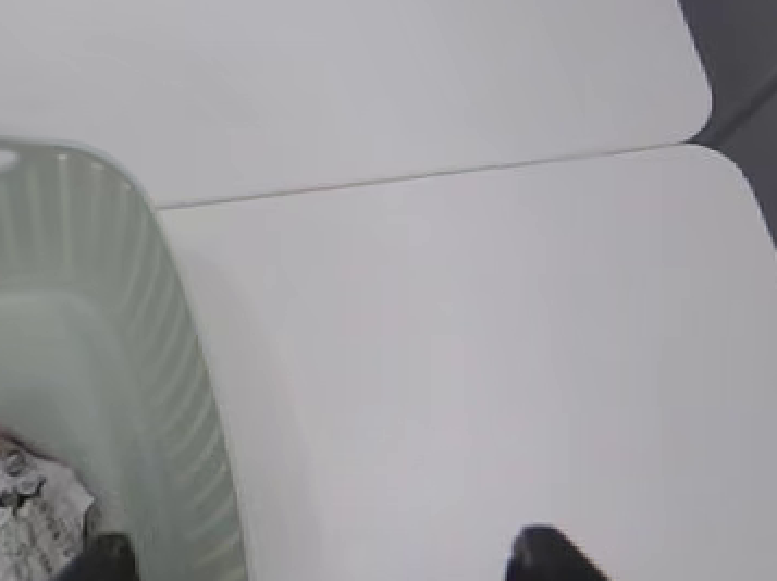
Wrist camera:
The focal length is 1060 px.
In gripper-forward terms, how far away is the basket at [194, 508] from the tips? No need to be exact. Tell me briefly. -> Something like 22 centimetres.
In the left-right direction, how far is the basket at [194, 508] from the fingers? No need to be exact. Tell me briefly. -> Best guess: 4 centimetres left.
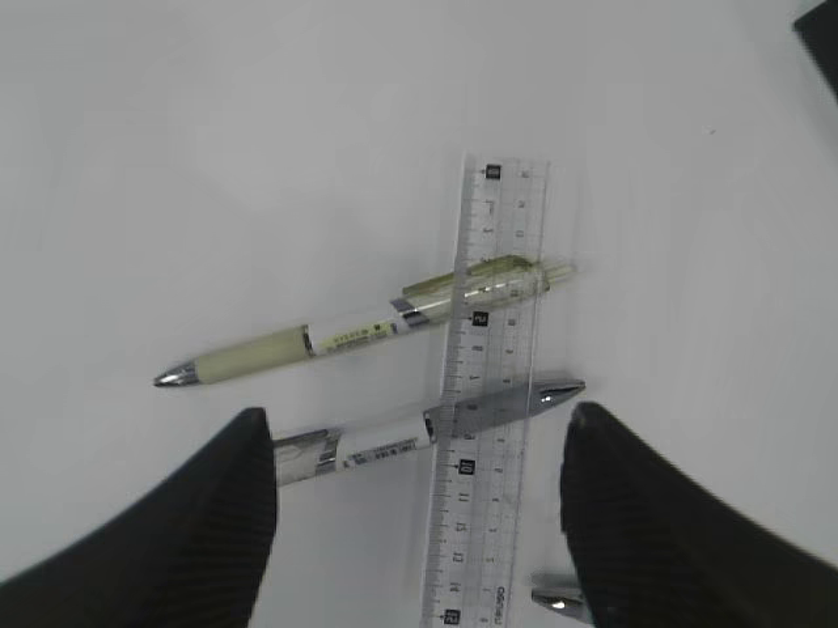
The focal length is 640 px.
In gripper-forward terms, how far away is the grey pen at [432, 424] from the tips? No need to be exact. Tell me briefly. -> Something like 8 centimetres.
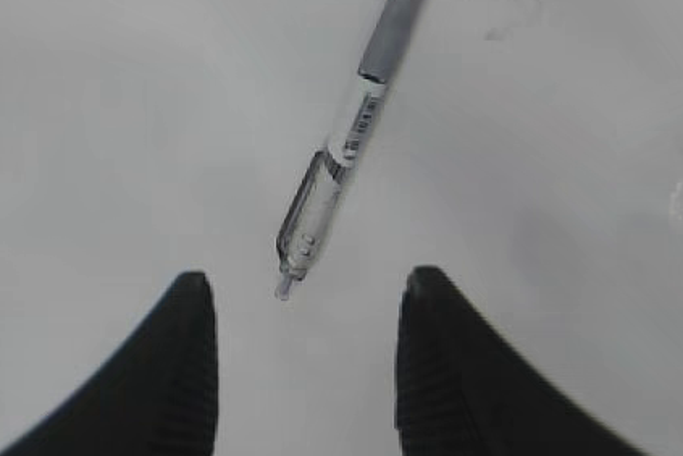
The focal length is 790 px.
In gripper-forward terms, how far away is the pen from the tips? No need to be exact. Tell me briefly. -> Something like 16 centimetres.
